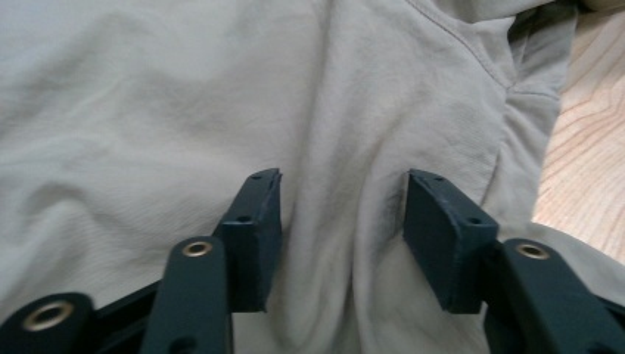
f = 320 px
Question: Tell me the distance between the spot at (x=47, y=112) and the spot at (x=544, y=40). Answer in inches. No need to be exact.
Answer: I'd say 9 in.

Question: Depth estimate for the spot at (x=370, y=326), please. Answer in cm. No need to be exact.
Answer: Its depth is about 9 cm.

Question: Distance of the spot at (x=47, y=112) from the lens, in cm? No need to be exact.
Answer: Around 13 cm.

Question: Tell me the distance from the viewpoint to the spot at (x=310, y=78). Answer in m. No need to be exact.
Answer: It's roughly 0.13 m from the lens.

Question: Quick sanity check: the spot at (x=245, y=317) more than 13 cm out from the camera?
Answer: Nope.

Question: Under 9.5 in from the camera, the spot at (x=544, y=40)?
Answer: Yep.

